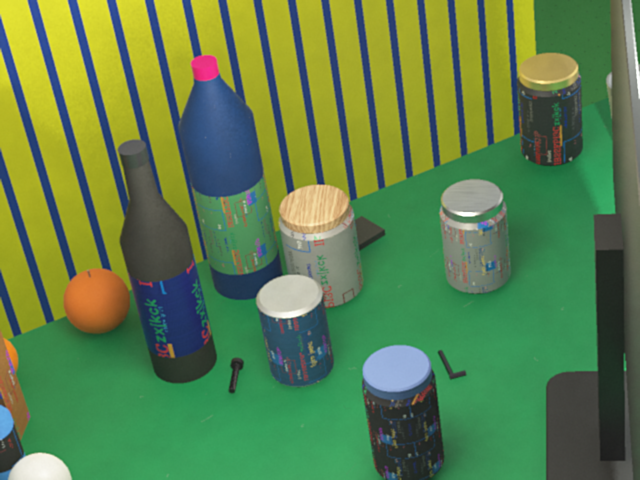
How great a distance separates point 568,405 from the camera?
1.532m

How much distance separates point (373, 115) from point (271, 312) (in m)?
0.783

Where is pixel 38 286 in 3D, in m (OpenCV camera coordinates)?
(-0.422, 0.070, 2.157)

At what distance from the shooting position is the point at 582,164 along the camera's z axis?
1904 mm

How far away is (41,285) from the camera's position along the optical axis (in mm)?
2158

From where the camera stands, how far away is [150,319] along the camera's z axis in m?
1.607

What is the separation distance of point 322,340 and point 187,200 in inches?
25.99

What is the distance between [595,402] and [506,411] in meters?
0.095

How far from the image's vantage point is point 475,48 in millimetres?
2313

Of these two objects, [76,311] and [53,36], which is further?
[53,36]

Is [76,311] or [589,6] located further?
[589,6]

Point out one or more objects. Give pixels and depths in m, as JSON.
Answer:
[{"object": "jar", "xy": [550, 109], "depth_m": 1.851}]

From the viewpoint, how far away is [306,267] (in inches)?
66.65

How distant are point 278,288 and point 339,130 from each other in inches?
28.12

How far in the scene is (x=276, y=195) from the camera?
2.276 meters

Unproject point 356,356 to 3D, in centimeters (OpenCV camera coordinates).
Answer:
(4.2, 13.4, 165.6)

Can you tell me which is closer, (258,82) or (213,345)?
(213,345)

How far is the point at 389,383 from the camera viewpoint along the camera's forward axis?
4.633 ft
